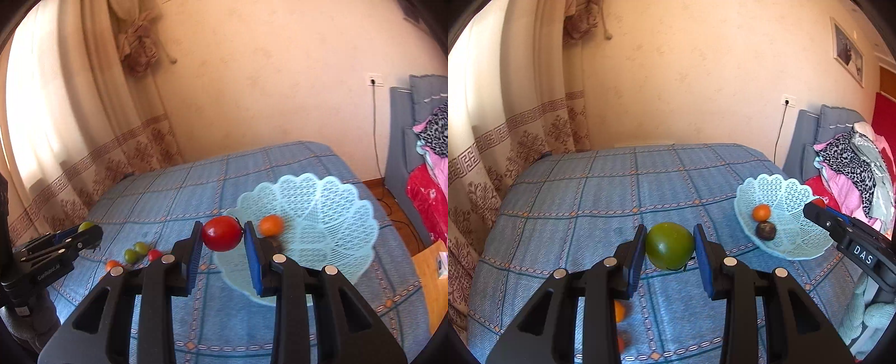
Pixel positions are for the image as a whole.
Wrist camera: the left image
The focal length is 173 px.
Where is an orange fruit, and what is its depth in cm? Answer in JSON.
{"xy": [270, 224], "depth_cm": 23.7}
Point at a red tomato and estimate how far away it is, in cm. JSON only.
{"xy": [223, 233], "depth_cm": 10.8}
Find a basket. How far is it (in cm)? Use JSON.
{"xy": [336, 224], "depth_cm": 21.2}
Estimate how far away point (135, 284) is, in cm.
6.1
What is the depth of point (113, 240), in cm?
34.2
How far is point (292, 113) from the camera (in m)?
0.986
